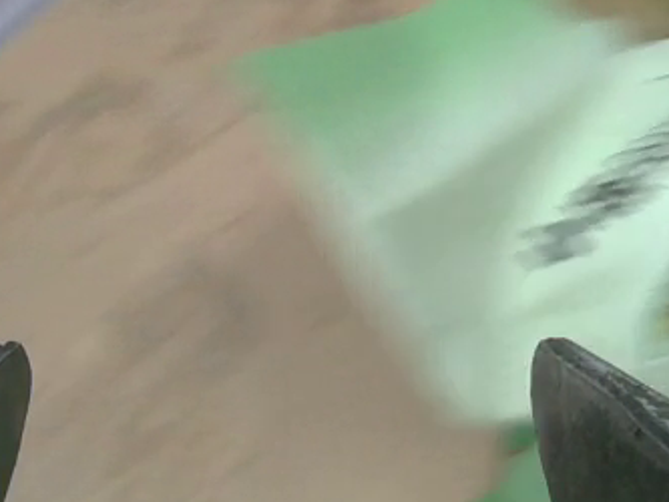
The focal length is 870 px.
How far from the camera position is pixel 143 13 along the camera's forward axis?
56.7cm

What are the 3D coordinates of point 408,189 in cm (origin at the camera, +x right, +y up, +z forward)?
(1.9, 1.6, 21.8)

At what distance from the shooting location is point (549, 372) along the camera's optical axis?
14.1 cm

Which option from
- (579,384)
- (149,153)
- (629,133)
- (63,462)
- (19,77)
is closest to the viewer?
(579,384)

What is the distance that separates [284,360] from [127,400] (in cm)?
8.5

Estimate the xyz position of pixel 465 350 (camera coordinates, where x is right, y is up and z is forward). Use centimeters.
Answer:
(3.2, -2.4, 21.5)

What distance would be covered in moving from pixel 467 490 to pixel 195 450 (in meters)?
0.133

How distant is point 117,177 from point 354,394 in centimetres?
19.9

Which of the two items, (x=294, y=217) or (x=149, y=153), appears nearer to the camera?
(x=294, y=217)

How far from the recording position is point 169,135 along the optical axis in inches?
20.40

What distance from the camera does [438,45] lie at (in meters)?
0.247

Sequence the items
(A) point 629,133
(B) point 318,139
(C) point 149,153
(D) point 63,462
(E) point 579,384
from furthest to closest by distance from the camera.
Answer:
(C) point 149,153 > (D) point 63,462 > (A) point 629,133 > (B) point 318,139 > (E) point 579,384

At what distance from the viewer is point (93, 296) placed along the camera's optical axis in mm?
479

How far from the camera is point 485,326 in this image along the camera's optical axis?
22.0 cm

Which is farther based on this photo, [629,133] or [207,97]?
[207,97]

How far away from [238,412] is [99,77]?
0.810 ft

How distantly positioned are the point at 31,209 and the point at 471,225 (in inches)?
14.24

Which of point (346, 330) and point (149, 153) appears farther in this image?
point (149, 153)

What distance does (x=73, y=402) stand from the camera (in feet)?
1.489

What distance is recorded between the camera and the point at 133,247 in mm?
488

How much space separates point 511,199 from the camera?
236 mm

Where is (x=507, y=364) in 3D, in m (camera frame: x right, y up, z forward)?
(0.043, -0.028, 0.219)

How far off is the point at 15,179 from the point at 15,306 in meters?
0.086
